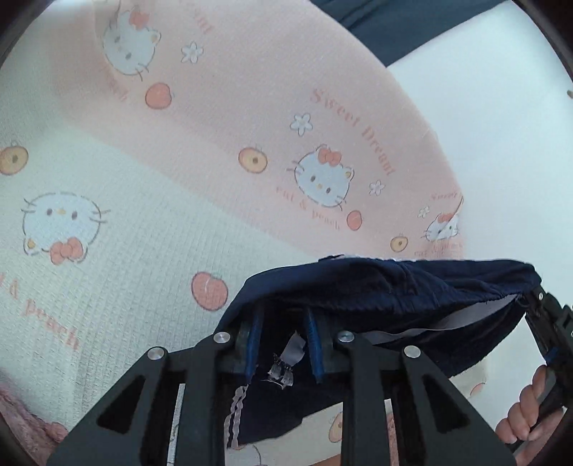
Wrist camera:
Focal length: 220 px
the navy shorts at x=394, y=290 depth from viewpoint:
10.2cm
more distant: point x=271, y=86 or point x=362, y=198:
point x=362, y=198
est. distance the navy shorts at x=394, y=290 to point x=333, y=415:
32.4cm
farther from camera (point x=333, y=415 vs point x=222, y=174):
point x=222, y=174
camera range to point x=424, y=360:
6.0cm
